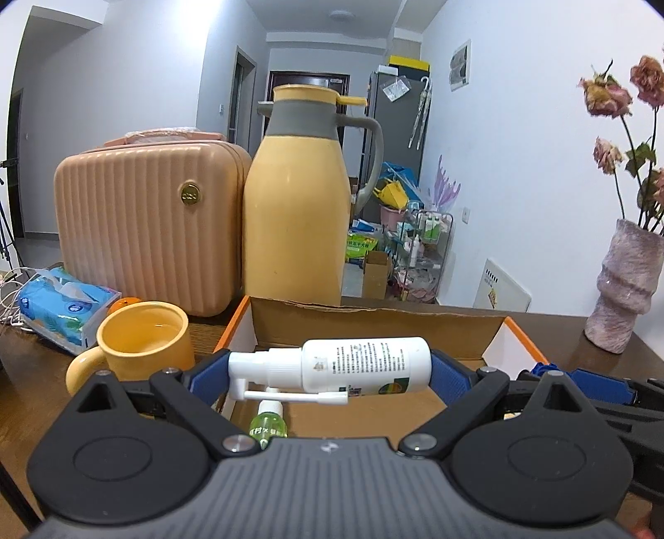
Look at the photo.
<question>Estimate the depth separation of point <380, 334> relative to point <327, 374>.
[A] 0.8 feet
[B] 0.5 feet</question>
<answer>[A] 0.8 feet</answer>
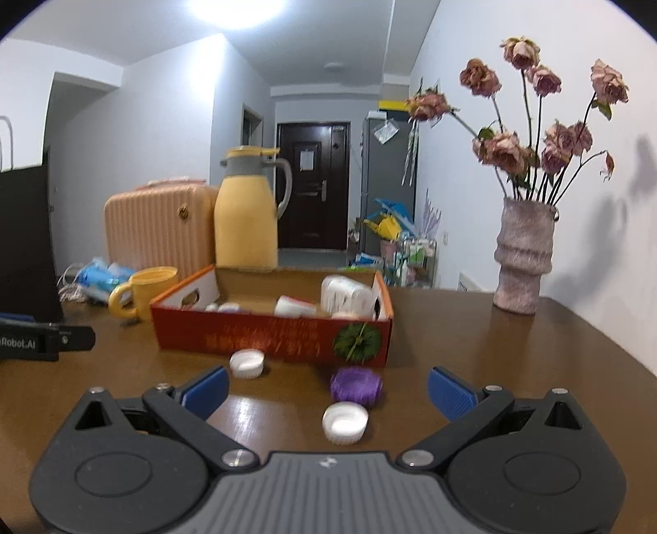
<question>Estimate the depth separation of point <398, 100> relative to point <387, 378>.
[A] 6.5 feet
[B] 12.8 feet
[C] 4.6 feet
[D] 9.1 feet</question>
<answer>[D] 9.1 feet</answer>
